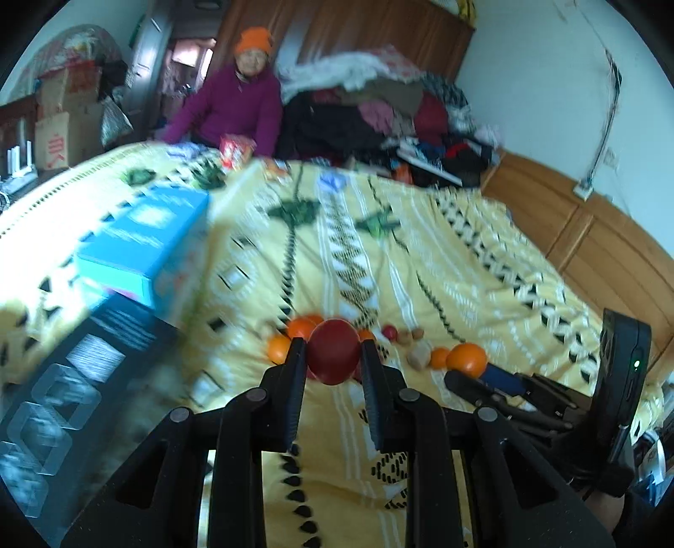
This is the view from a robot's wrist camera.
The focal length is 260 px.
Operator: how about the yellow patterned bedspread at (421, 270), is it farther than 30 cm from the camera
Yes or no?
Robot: yes
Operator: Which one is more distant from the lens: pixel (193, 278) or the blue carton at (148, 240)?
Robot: pixel (193, 278)
